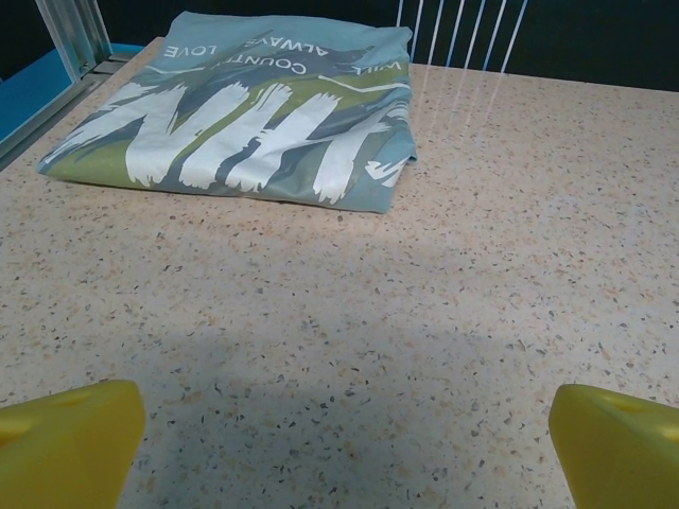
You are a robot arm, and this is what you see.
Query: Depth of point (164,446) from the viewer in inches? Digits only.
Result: 6.2
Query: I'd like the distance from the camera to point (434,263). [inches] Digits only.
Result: 9.0
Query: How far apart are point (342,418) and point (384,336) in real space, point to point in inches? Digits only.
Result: 1.7
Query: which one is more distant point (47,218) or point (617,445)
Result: point (47,218)
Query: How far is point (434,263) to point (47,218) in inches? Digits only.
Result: 8.8
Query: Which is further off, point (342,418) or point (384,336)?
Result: point (384,336)
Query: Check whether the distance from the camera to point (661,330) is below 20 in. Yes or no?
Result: Yes
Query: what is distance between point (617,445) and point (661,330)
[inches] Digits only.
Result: 6.9
